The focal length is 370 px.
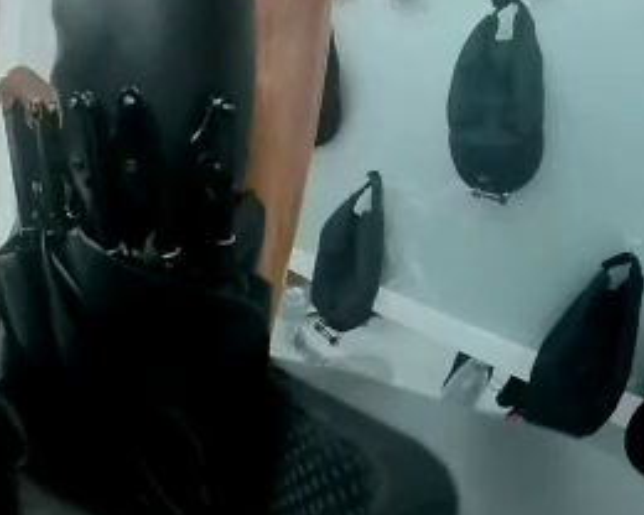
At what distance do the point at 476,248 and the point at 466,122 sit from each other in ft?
0.629

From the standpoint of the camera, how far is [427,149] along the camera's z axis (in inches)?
25.04

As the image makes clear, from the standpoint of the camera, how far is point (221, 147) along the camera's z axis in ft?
0.258

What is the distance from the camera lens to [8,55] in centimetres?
110.0

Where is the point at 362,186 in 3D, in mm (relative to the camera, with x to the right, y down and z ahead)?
(75, -122, 696)

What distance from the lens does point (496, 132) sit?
51.8cm

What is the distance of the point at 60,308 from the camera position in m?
0.072

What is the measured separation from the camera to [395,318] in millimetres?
715

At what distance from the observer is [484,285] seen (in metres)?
0.626

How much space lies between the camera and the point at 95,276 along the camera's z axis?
0.240ft

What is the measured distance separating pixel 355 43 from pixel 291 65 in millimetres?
655

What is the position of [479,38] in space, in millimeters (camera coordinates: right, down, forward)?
(245, -286, 506)

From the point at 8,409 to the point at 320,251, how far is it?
0.646 meters

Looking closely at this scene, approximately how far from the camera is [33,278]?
2.67 inches

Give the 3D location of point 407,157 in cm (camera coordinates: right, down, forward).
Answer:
(14.9, -16.2, 65.9)
